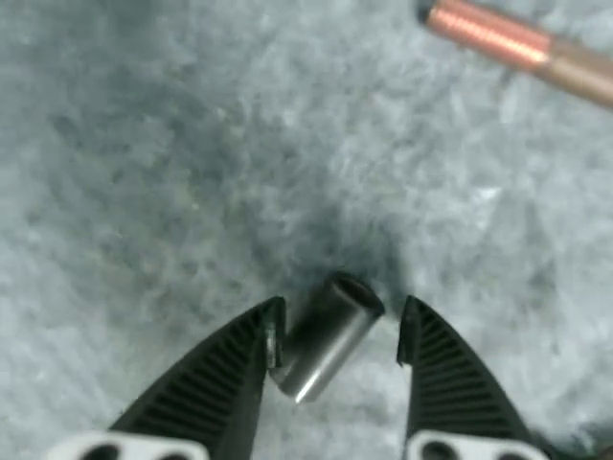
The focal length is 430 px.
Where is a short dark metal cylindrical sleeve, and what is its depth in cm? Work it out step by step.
Location: (327, 343)
Endpoints: (282, 390), (364, 284)
Size in pixels = sqrt((364 - 282)^2 + (390 - 284)^2) = 134 px
Physical size: about 3.6 cm
Distance from the camera = focal length * physical size / size in pixels = 430 * 3.6 / 134 = 11.6 cm
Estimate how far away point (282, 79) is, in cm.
10.8
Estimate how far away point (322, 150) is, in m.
0.112
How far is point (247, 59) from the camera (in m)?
0.108
